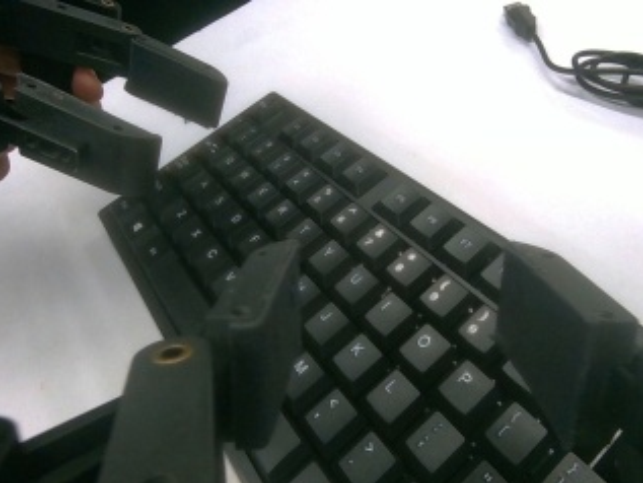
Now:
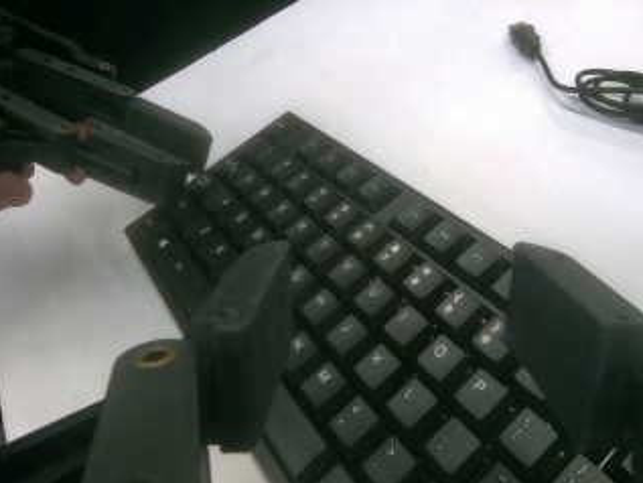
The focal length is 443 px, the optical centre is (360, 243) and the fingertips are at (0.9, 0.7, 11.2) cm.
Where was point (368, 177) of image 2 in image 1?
[353, 159]
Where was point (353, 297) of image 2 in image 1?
[334, 284]
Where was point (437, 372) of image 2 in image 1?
[420, 363]
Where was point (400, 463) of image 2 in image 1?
[379, 461]
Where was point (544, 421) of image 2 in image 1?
[533, 416]
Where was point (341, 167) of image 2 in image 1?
[326, 148]
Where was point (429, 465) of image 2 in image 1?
[409, 463]
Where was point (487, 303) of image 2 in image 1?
[475, 291]
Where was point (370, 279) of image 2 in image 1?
[352, 264]
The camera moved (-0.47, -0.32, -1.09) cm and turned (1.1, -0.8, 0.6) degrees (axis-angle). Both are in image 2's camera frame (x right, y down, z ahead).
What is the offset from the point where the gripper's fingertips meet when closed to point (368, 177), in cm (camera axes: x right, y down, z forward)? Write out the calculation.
In image 1: (353, 159)
Lens distortion: small, but the point shifts too little to triangulate reliably
Depth: about 23.0 cm
Right of the camera = (x - centre x) * depth / focal length = (368 - 360) * 23.0 / 443 = 0.4 cm
Down from the camera = (y - centre y) * depth / focal length = (177 - 243) * 23.0 / 443 = -3.4 cm
Offset = (right, down, depth) - fingertips = (0.4, -3.4, 23.0) - (0.9, 0.7, 11.2) = (-0.5, -4.1, 11.8) cm
Between the fingers? no
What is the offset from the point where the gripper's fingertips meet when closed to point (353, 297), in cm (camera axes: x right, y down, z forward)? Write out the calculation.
In image 1: (334, 284)
Lens distortion: small, but the point shifts too little to triangulate reliably
Depth: about 19.0 cm
Right of the camera = (x - centre x) * depth / focal length = (353 - 360) * 19.0 / 443 = -0.3 cm
Down from the camera = (y - centre y) * depth / focal length = (297 - 243) * 19.0 / 443 = 2.3 cm
Offset = (right, down, depth) - fingertips = (-0.3, 2.3, 19.0) - (0.9, 0.7, 11.2) = (-1.2, 1.6, 7.8) cm
Between the fingers? no
